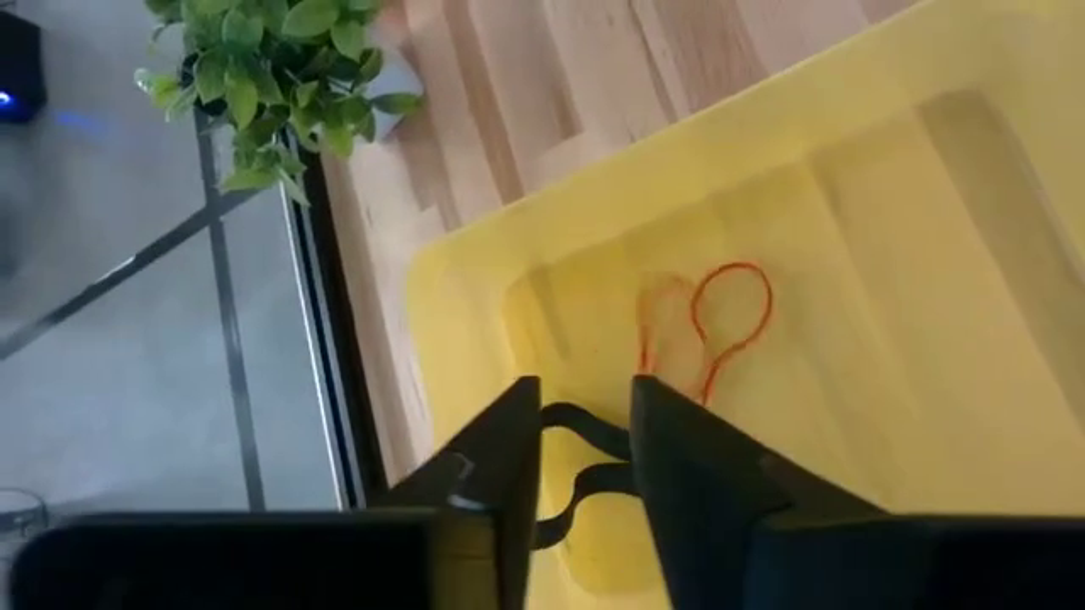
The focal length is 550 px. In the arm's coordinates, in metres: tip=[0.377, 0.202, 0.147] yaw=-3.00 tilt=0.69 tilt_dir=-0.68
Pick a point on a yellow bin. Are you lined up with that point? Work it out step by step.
Yellow bin: pixel (879, 177)
Going straight down, the gripper lands at: (742, 392)
Offset right in the image ≈ 0.059 m
Offset up in the image ≈ 0.090 m
Image right, in the arm's axes = (cos(yaw), sin(yaw)) = (cos(-3.00), sin(-3.00)) = (-0.990, -0.141)
Image up, in the arm's axes = (-sin(yaw), cos(yaw)) = (0.141, -0.990)
Move = offset right × image right + offset up × image up = 0.059 × (-0.990, -0.141) + 0.090 × (0.141, -0.990) = (-0.046, -0.097) m
Goal = tip + move = (0.377, 0.202) + (-0.046, -0.097) = (0.331, 0.105) m
Distance to move = √((-0.046)² + (-0.097)²) = 0.107 m
Lined up (within 0.02 m)? 0.107 ≥ 0.02, so no
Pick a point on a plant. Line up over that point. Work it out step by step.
Plant: pixel (280, 65)
Going straight down, the gripper lands at: (742, 392)
Offset right in the image ≈ -0.176 m
Offset up in the image ≈ 0.150 m
Image right, in the arm's axes = (cos(yaw), sin(yaw)) = (cos(-3.00), sin(-3.00)) = (-0.990, -0.141)
Image up, in the arm's axes = (-sin(yaw), cos(yaw)) = (0.141, -0.990)
Move = offset right × image right + offset up × image up = -0.176 × (-0.990, -0.141) + 0.150 × (0.141, -0.990) = (0.195, -0.124) m
Goal = tip + move = (0.377, 0.202) + (0.195, -0.124) = (0.572, 0.078) m
Distance to move = √(0.195² + (-0.124)²) = 0.231 m
Lined up to begin with (within 0.02 m)? 0.231 ≥ 0.02, so no
